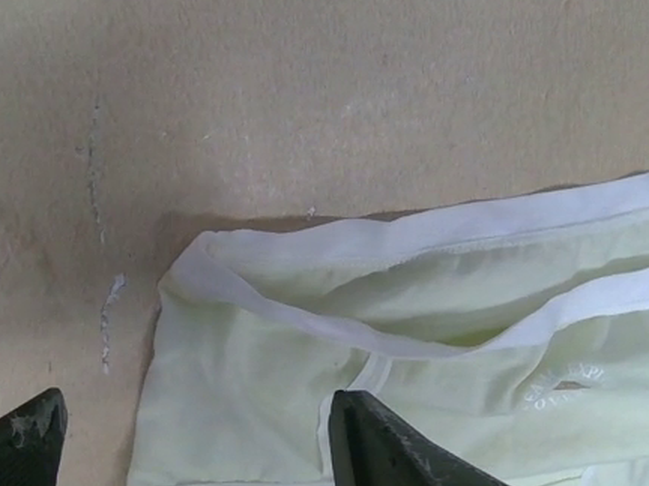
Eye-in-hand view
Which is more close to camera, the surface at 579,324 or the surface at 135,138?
The surface at 135,138

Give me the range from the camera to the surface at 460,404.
23.0 cm

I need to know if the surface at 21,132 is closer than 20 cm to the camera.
Yes

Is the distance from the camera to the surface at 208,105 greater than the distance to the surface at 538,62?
No

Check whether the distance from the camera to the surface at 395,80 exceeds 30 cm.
No

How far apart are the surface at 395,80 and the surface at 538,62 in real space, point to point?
4.3 cm

